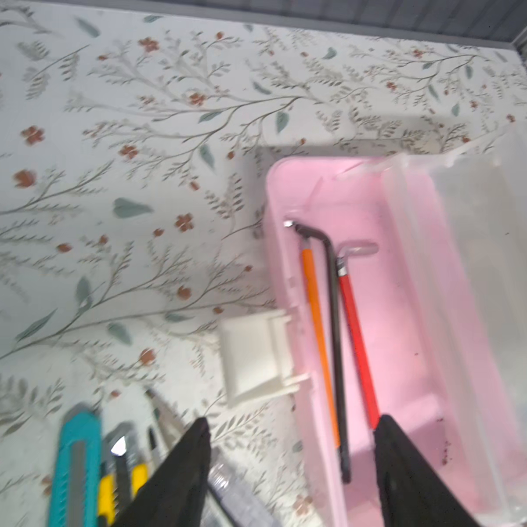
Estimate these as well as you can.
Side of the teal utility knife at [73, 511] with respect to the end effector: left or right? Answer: left
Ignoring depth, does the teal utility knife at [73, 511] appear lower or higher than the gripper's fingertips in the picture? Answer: lower
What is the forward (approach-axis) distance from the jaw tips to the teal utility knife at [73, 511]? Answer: around 0.04 m
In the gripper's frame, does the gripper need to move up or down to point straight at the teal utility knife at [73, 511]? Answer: down
